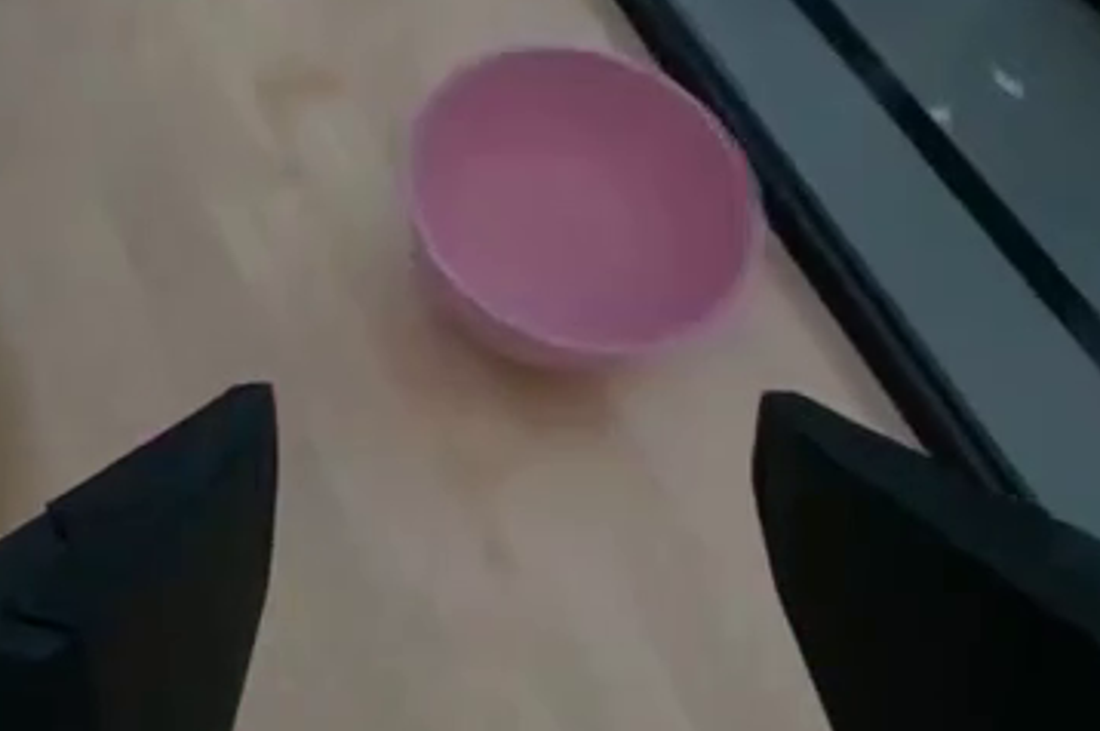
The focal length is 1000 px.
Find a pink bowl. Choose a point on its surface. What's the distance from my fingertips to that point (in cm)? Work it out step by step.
Where the fingertips would meet: pixel (507, 434), depth ≈ 10.9 cm
Pink bowl: pixel (582, 198), depth ≈ 47.4 cm
Ahead = object depth - fingertip depth = 47.4 - 10.9 = 36.5 cm
Right of the fingertips ≈ 7.1 cm
Down from the fingertips ≈ -5.0 cm
Distance = sqrt(ahead^2 + right^2 + down^2) = sqrt(36.5^2 + 7.1^2 + (-5.0)^2) = 37.5 cm
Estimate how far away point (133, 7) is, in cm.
50.9
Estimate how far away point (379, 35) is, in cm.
52.7
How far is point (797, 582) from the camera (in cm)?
9.2
